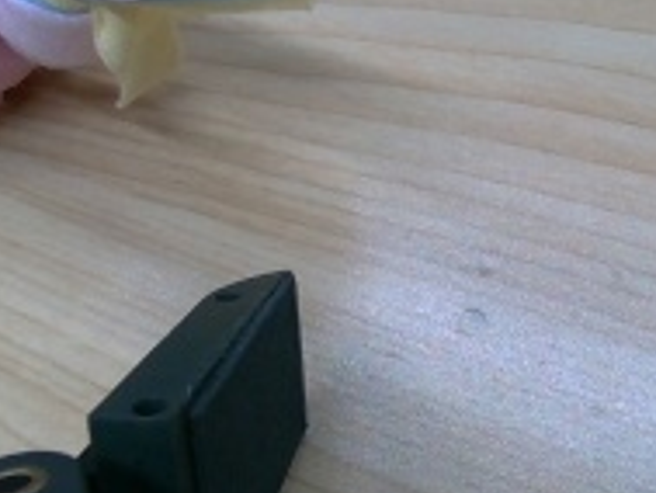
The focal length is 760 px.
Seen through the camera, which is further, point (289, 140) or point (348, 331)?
point (289, 140)

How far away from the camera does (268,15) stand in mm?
152

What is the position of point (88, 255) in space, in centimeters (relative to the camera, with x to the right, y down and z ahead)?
(-3.6, 0.2, 12.8)

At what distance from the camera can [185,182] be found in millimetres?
133

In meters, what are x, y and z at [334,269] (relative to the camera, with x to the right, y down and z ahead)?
(0.002, 0.004, 0.118)

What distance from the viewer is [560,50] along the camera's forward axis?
0.135m

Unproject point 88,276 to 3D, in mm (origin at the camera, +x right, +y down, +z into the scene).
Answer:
(-36, 5, 126)

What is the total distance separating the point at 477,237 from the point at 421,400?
2.8 centimetres

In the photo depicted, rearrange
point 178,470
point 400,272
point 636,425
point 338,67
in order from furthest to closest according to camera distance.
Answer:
point 338,67 > point 400,272 > point 636,425 > point 178,470

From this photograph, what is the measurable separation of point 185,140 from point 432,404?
0.065m

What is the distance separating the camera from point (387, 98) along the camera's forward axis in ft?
0.444

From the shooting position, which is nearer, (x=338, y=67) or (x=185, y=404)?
(x=185, y=404)

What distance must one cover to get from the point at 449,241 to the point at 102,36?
0.057 meters

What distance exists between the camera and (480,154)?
125mm

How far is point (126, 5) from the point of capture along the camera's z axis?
0.113 m

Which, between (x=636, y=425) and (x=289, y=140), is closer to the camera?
(x=636, y=425)

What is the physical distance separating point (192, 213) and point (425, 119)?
4.2 centimetres

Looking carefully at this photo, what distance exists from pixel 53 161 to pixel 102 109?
1.3 centimetres

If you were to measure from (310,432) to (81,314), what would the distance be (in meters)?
0.041

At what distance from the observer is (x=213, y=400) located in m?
0.068

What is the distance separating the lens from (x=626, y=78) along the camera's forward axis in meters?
0.129

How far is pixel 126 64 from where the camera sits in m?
0.119

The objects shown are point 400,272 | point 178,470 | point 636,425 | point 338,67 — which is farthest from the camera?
point 338,67
